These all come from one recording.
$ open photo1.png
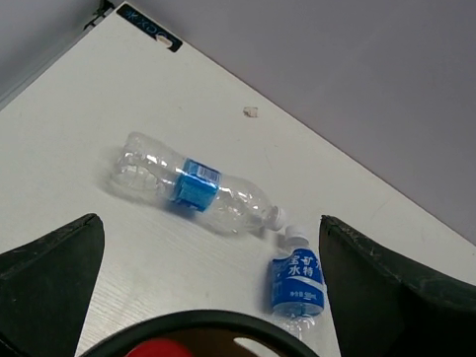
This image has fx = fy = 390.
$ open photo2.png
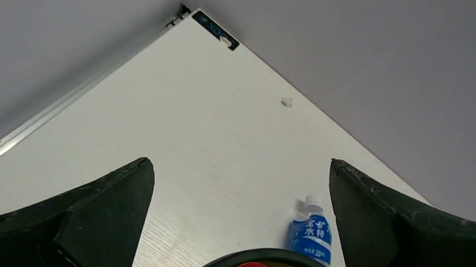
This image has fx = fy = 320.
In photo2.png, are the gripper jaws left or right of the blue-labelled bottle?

Left.

